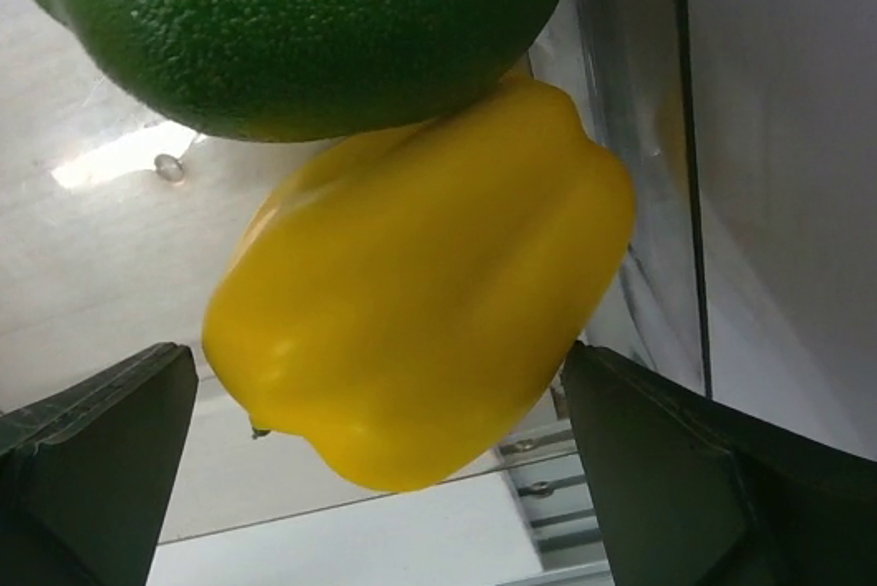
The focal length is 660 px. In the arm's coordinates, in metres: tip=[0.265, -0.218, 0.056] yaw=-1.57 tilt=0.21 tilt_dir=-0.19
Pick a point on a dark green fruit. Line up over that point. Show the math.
Dark green fruit: pixel (267, 4)
Where the gripper would land: (366, 348)
Gap right in the picture ≈ -0.014 m
Gap up in the picture ≈ 0.079 m
Picture right, in the arm's axes = (cos(yaw), sin(yaw)) = (cos(-1.57), sin(-1.57)) = (0.001, -1.000)
Picture up, in the arm's axes = (-sin(yaw), cos(yaw)) = (1.000, 0.001)
Move = gap right × picture right + gap up × picture up = -0.014 × (0.001, -1.000) + 0.079 × (1.000, 0.001) = (0.079, 0.014) m
Target = tip + move = (0.265, -0.218) + (0.079, 0.014) = (0.344, -0.204) m
Length of the move = √(0.079² + 0.014²) = 0.080 m
Lined up to begin with (within 0.02 m)? 0.080 ≥ 0.02, so no
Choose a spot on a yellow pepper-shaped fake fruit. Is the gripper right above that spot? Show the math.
Yellow pepper-shaped fake fruit: pixel (407, 294)
Where the gripper would land: (366, 348)
Gap right in the picture ≈ 0.006 m
Gap up in the picture ≈ 0.034 m
Picture right, in the arm's axes = (cos(yaw), sin(yaw)) = (cos(-1.57), sin(-1.57)) = (0.001, -1.000)
Picture up, in the arm's axes = (-sin(yaw), cos(yaw)) = (1.000, 0.001)
Move = gap right × picture right + gap up × picture up = 0.006 × (0.001, -1.000) + 0.034 × (1.000, 0.001) = (0.034, -0.006) m
Target = tip + move = (0.265, -0.218) + (0.034, -0.006) = (0.299, -0.224) m
Length of the move = √(0.034² + (-0.006)²) = 0.035 m
Lined up (within 0.02 m)? 0.035 ≥ 0.02, so no
